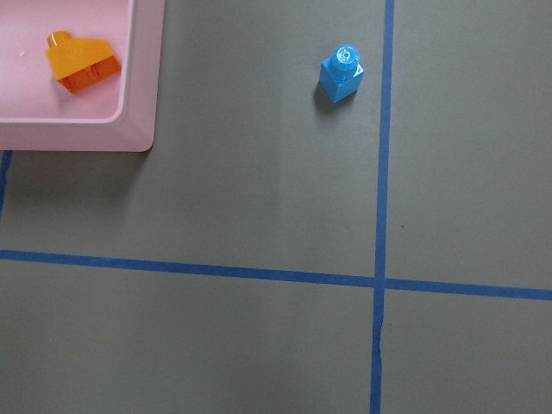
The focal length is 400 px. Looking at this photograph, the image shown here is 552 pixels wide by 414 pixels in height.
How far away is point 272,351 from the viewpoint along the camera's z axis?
0.377 m

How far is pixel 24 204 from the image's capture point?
0.411 meters

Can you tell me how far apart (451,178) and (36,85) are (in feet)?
1.482

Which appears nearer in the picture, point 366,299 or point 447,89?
point 366,299

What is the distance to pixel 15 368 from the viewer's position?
1.247 feet

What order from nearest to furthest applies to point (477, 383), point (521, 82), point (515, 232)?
point (477, 383) → point (515, 232) → point (521, 82)

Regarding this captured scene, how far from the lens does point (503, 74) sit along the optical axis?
1.384 ft

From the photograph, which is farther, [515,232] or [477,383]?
[515,232]

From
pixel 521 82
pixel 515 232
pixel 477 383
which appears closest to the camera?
pixel 477 383

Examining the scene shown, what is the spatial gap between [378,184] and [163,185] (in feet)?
0.720

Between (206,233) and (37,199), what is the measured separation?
18.0 centimetres

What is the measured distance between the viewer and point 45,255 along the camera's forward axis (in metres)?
0.400

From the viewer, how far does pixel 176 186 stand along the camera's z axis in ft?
1.344

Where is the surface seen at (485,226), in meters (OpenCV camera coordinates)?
(0.205, 0.020, 0.393)

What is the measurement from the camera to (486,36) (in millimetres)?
431

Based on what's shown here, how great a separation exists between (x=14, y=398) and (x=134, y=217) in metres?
0.202

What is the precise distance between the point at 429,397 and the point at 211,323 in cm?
21.3

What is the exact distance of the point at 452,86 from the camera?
1.382 feet

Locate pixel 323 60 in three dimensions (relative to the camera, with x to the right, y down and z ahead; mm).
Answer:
(50, -157, 431)

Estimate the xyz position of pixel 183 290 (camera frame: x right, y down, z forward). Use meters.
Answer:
(-0.092, 0.083, 0.390)

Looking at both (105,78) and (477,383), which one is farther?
(105,78)

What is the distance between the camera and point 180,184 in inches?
16.14

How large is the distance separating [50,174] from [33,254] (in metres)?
0.084
